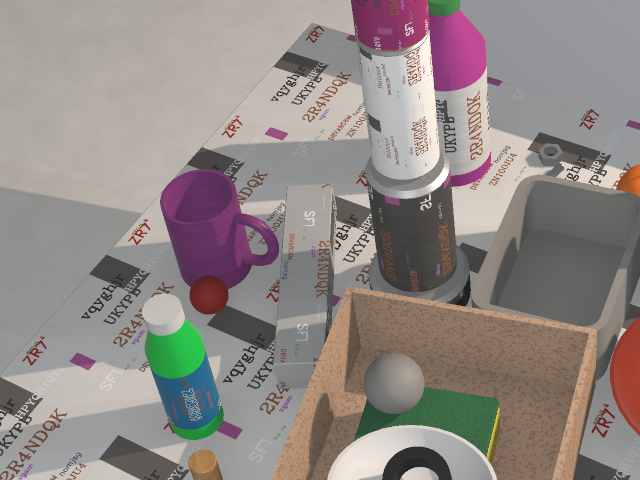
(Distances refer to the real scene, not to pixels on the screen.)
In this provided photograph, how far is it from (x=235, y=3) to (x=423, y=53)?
157.5cm

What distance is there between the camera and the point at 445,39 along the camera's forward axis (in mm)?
1193

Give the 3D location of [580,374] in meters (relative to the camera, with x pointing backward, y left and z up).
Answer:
(-1.057, -0.193, -0.100)

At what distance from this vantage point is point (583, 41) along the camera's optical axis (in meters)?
1.57

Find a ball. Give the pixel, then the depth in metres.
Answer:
(393, 383), 1.061 metres

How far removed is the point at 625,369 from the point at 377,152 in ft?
0.85

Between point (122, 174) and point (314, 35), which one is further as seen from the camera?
point (122, 174)

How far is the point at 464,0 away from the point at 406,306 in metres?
0.61

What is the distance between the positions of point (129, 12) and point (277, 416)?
60.72 inches

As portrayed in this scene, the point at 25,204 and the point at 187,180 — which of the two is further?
the point at 25,204

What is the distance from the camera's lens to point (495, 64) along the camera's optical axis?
167.7cm

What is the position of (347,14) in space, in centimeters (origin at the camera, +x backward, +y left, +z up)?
(-248.4, -4.8, 39.3)

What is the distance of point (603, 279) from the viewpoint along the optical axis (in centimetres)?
120.6

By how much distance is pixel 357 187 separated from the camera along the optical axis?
4.326 ft

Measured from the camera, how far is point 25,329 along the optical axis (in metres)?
2.09

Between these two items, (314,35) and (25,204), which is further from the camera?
(25,204)

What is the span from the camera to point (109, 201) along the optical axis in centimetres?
224.8

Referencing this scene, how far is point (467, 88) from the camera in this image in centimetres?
122.0
